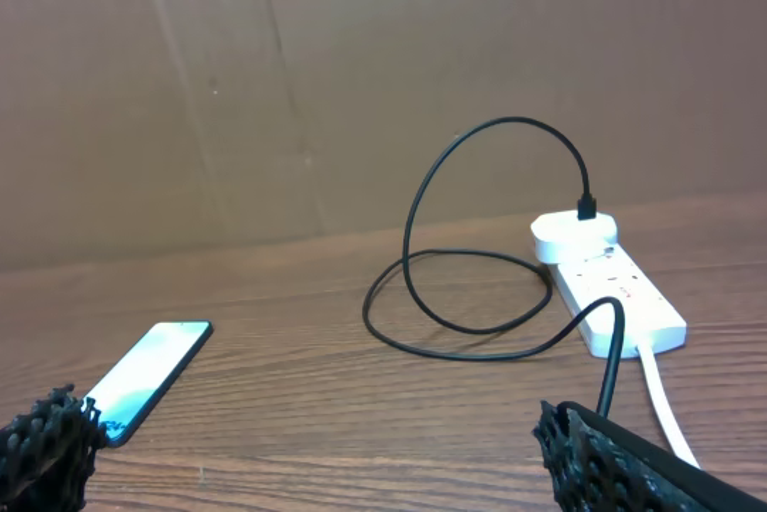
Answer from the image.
Please say if the phone located at (127, 393) is on the left or right of the tool. -> left
How far is the phone located at (127, 393) in front of your fingers, counting only the direction they point, in inches? Roughly is fine. Leave out the unit. -> 10
